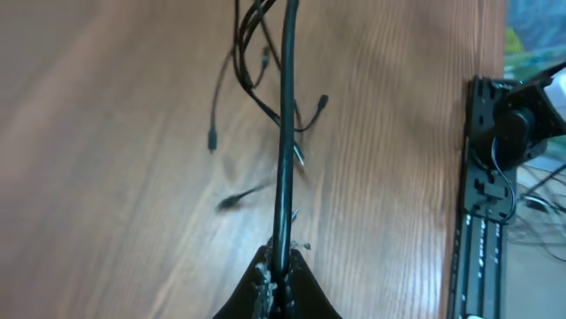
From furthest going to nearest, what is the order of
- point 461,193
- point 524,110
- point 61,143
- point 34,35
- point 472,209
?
point 34,35 > point 61,143 > point 461,193 > point 472,209 > point 524,110

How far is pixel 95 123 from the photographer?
479 millimetres

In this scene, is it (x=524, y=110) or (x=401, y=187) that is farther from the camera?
(x=401, y=187)

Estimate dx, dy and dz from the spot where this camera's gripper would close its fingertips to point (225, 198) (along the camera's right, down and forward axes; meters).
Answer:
(-0.086, 0.023, 0.335)

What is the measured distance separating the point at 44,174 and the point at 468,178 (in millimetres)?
641

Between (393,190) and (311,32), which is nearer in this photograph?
(393,190)

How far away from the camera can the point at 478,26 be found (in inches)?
22.06

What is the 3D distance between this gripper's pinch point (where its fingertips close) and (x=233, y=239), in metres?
0.329

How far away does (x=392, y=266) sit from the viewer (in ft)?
1.295

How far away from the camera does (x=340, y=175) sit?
17.45 inches

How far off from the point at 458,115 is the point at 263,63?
350mm

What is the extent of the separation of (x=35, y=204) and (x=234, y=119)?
32.4cm

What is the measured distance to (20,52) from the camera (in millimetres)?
485

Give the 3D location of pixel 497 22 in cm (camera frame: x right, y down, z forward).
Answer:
(42.4, -27.2, 56.5)

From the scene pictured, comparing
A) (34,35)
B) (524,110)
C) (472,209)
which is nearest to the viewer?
(524,110)

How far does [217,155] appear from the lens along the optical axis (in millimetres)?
456

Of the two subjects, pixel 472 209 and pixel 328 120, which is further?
pixel 328 120

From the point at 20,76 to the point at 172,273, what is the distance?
439 mm

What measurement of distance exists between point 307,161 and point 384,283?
20.3 cm

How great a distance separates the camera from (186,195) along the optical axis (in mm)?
432

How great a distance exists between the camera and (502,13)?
0.573 metres

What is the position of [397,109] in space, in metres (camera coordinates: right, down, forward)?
(0.193, -0.086, 0.488)

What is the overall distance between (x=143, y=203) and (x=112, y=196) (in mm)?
51

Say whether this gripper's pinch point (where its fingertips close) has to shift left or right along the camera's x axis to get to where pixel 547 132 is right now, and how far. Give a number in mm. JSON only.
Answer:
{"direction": "right", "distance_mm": 285}

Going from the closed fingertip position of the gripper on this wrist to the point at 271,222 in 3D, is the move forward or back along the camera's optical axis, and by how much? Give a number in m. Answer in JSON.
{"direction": "forward", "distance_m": 0.322}

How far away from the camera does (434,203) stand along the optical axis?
427mm

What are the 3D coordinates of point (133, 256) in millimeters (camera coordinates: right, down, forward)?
(-209, 135, 399)
